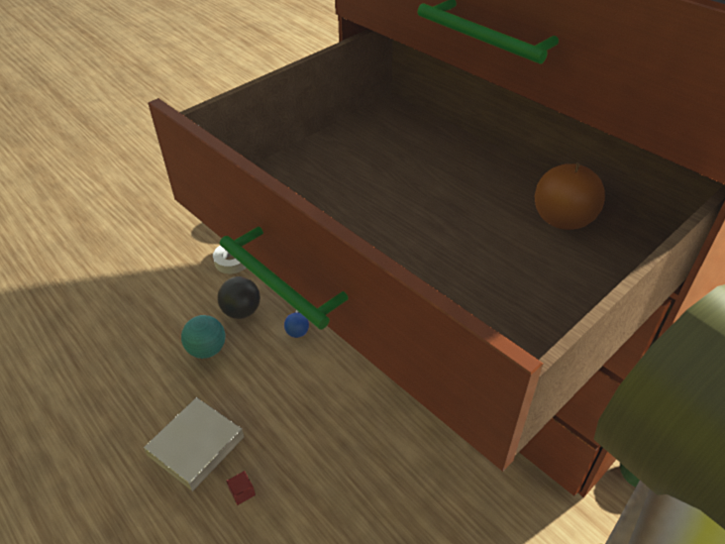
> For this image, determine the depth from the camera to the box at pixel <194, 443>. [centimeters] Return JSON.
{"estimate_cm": 86.8}
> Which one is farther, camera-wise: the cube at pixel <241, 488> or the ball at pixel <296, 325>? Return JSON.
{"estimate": "ball"}
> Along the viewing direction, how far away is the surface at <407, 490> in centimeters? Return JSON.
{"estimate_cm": 84.1}
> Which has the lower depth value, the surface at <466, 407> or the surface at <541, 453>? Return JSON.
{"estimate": "surface at <466, 407>"}
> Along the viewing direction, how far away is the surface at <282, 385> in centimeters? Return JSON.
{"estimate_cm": 96.1}
